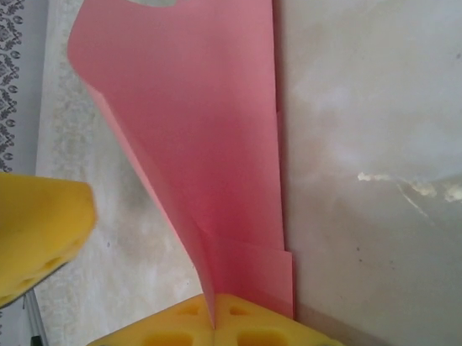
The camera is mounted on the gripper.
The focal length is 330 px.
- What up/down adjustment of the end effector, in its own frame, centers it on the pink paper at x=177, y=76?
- 5.7cm up
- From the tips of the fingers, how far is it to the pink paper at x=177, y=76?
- 7.8cm
